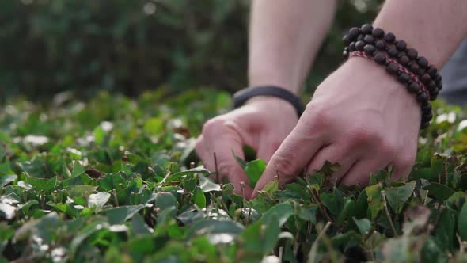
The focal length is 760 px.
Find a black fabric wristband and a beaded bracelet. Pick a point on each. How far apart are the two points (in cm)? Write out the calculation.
Black fabric wristband: at (267, 92), depth ≈ 73.1 cm
Beaded bracelet: at (396, 63), depth ≈ 56.8 cm
Gap across the image ≈ 9.0 cm
Depth gap = 73.1 − 56.8 = 16.3 cm
Total distance = √(gap across the image² + depth gap²) = √(9.0² + 16.3²) = 18.6 cm
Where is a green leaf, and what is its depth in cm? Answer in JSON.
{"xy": [184, 173], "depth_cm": 57.4}
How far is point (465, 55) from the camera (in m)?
0.993
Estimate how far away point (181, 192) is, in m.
0.547
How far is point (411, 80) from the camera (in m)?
0.569
